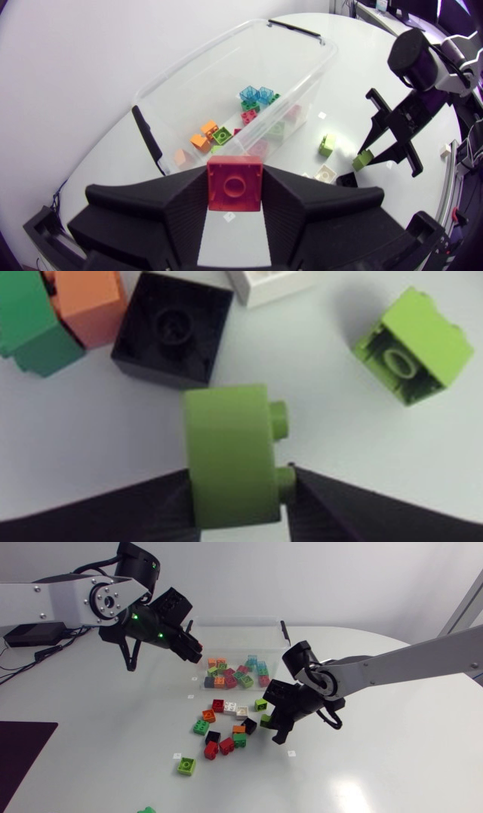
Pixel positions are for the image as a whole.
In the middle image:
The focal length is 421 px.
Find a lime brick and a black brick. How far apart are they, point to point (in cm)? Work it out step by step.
Lime brick: at (236, 446), depth ~ 8.8 cm
Black brick: at (170, 327), depth ~ 13.7 cm
Difference in the image plane ~ 3.8 cm
Depth difference = 13.7 - 8.8 = 4.9 cm
Distance = sqrt(difference in the image plane**2 + depth difference**2) = sqrt(3.8**2 + 4.9**2) = 6.2 cm
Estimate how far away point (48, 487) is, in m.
0.131
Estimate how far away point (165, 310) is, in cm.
13.1
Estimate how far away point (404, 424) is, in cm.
14.9
